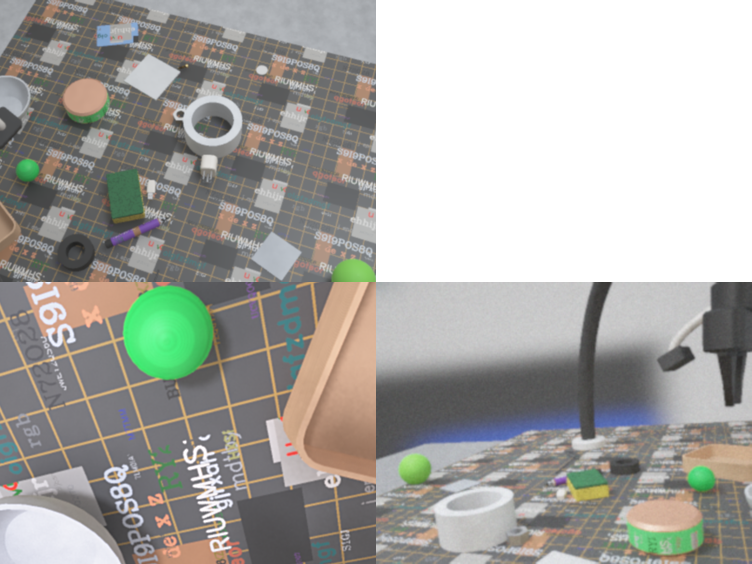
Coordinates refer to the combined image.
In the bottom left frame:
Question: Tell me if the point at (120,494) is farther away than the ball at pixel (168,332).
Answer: yes

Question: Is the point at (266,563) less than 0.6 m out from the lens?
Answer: yes

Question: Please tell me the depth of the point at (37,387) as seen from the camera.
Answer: 0.199 m

